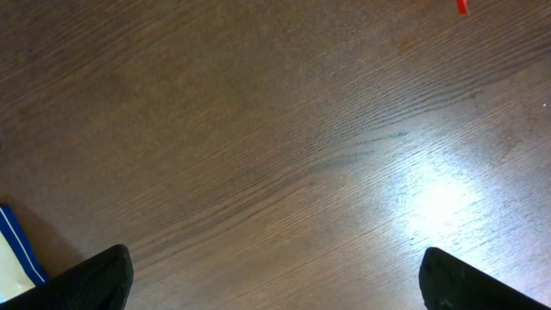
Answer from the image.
<question>What's the camera's distance to point column 269, row 121? Measure in cm. Answer in a sentence.</question>
<answer>The picture puts point column 269, row 121 at a depth of 26.0 centimeters.</answer>
<question>depth from camera for point column 302, row 17
Measure in cm. Answer in a sentence.</question>
<answer>From the viewpoint of this photo, point column 302, row 17 is 24.1 centimeters away.</answer>
<question>What is the true 3D distance from point column 28, row 219 to point column 269, row 121? Measure in cm. Answer in a sentence.</question>
<answer>Point column 28, row 219 and point column 269, row 121 are 23.5 centimeters apart.</answer>
<question>Hey, which is nearer the camera, point column 4, row 5 or point column 28, row 219? Answer in a sentence.</question>
<answer>Measured from the camera, the closer of point column 4, row 5 and point column 28, row 219 is point column 4, row 5.</answer>
<question>How much depth separates point column 32, row 92 from point column 54, row 268? Measure in cm. Answer in a sentence.</question>
<answer>The depth offset of point column 54, row 268 relative to point column 32, row 92 is 3.9 centimeters.</answer>
<question>Camera-to-point column 342, row 60 range? Measure in cm. Answer in a sentence.</question>
<answer>Point column 342, row 60 sits 25.2 centimeters from the camera.</answer>
<question>I'm wondering how far point column 342, row 60 is from point column 32, row 92. Measure in cm. Answer in a sentence.</question>
<answer>Point column 32, row 92 and point column 342, row 60 are 25.7 centimeters apart.</answer>
<question>If I drew a straight line from point column 54, row 268 to point column 4, row 5, how long would it be? Measure in cm. Answer in a sentence.</question>
<answer>distance from point column 54, row 268 to point column 4, row 5 is roughly 22.7 centimeters</answer>
